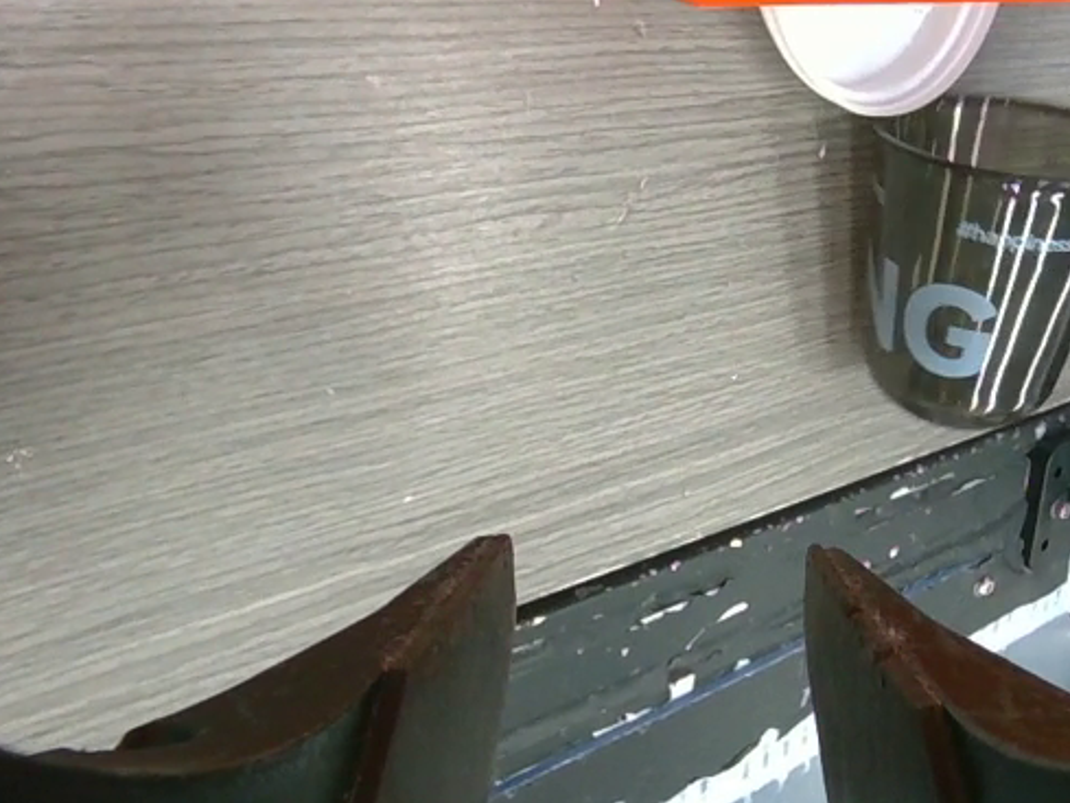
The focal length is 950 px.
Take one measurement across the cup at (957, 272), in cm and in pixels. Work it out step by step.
Real span ~ 10.7 cm
Edges: (896, 399), (1039, 106)
Apparent span = sqrt((1039 - 896)**2 + (399 - 106)**2) = 326 px
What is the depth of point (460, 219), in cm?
24.2
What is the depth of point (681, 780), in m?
0.37
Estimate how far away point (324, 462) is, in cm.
24.3
